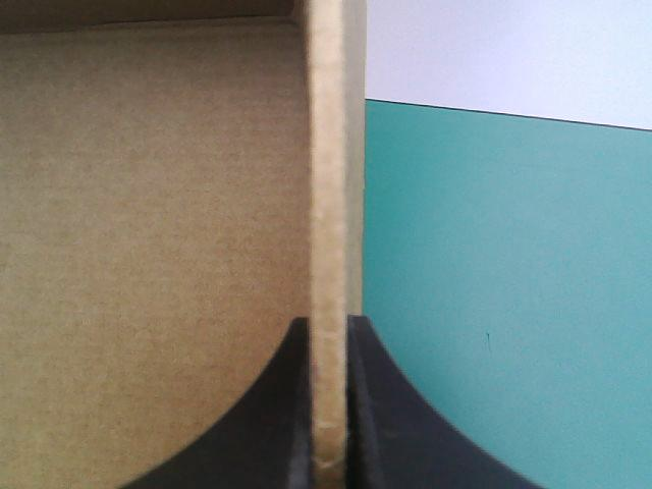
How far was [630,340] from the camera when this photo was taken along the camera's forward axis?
37.3 cm

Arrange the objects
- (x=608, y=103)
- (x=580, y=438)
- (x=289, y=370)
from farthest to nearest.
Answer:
(x=608, y=103)
(x=580, y=438)
(x=289, y=370)

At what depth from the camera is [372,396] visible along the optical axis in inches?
3.31

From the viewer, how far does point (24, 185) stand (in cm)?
18.4

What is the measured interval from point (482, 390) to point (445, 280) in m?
0.09

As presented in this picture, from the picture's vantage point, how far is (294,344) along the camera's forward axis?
0.335ft

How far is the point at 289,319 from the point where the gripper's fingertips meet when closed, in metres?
0.06

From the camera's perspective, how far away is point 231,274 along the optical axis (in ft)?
0.59

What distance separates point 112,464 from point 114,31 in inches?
6.17

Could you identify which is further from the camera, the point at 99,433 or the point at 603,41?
the point at 603,41

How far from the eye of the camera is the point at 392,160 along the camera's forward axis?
49.6 centimetres

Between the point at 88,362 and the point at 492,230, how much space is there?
0.35m

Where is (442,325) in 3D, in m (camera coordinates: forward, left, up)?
(0.412, -0.096, -0.085)

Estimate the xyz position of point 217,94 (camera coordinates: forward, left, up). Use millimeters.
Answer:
(178, 38, 45)

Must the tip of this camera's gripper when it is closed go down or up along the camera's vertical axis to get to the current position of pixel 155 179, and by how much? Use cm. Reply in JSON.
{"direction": "up", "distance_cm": 4.7}

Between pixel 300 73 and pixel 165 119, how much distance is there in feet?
0.17

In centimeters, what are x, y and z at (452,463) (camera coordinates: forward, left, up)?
(6.5, -1.6, -3.1)

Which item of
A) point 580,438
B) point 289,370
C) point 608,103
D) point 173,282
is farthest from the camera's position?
point 608,103

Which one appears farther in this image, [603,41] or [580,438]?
[603,41]

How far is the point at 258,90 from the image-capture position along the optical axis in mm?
176

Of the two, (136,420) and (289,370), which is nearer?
(289,370)

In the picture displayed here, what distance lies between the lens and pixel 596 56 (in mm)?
491

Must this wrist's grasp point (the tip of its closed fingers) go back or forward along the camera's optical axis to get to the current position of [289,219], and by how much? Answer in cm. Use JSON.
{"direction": "forward", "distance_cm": 5.4}

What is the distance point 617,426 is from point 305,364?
1.142 feet

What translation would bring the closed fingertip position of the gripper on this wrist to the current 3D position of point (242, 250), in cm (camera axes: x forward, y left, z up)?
(5.6, 3.0, 2.2)

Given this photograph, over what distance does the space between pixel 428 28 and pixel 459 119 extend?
5.20 inches

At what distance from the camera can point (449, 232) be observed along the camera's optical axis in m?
0.45
